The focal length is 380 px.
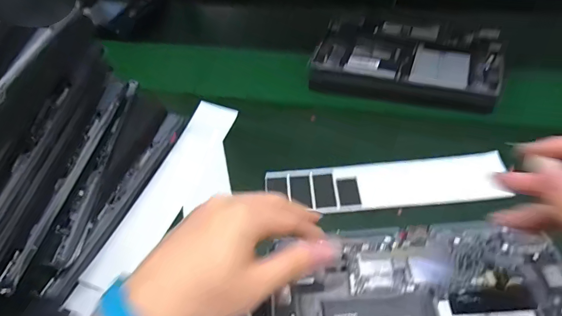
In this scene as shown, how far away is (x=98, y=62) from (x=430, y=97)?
40.3 centimetres

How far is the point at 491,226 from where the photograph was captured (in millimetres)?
357

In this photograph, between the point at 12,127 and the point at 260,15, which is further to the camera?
the point at 260,15

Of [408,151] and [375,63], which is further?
[375,63]

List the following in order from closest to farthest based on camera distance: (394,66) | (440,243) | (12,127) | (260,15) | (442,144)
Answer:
(12,127) → (440,243) → (442,144) → (394,66) → (260,15)

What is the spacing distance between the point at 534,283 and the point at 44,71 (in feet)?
1.52

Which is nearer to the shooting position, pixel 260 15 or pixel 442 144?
pixel 442 144

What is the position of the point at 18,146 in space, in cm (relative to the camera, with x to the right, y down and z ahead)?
(-22.5, -1.0, 32.7)

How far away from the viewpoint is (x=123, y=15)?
0.70 m

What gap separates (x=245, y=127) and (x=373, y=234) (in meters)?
0.21

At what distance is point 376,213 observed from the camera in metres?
0.41

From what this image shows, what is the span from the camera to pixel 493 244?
1.141 feet

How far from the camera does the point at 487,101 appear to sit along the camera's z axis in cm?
48.3

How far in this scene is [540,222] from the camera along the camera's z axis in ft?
0.78

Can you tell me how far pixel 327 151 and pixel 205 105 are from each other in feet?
0.61

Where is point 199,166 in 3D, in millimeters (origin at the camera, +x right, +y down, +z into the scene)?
(-113, 12, 528)

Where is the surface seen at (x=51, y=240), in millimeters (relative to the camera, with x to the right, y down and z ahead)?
(-221, 79, 367)

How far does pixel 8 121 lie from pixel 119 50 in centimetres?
23.7

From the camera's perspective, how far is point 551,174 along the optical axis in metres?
0.22

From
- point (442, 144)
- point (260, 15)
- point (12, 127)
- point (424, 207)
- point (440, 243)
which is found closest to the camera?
point (12, 127)

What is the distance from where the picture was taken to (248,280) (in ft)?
0.76

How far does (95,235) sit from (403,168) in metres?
0.35

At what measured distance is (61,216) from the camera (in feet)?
1.23
